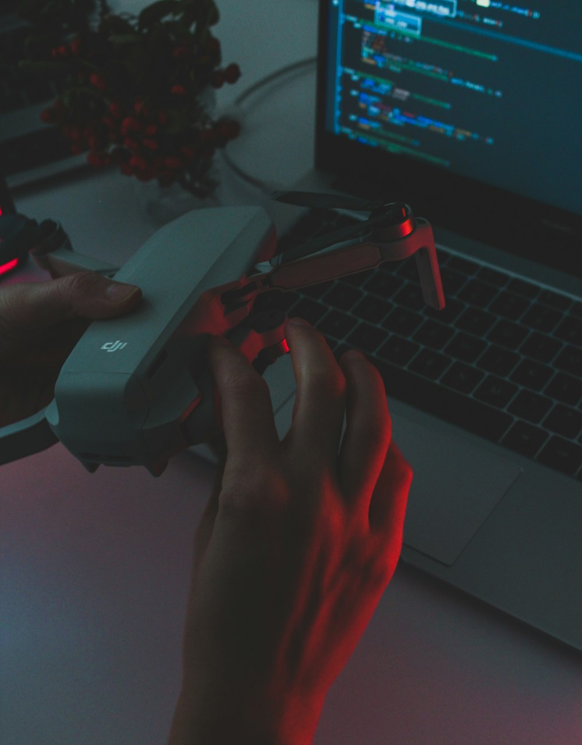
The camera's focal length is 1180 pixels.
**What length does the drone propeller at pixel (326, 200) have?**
I'd put the drone propeller at pixel (326, 200) at 51 millimetres.

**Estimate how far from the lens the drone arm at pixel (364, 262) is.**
Around 526 millimetres.

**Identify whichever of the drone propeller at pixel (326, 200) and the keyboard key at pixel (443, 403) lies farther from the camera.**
The keyboard key, by depth.

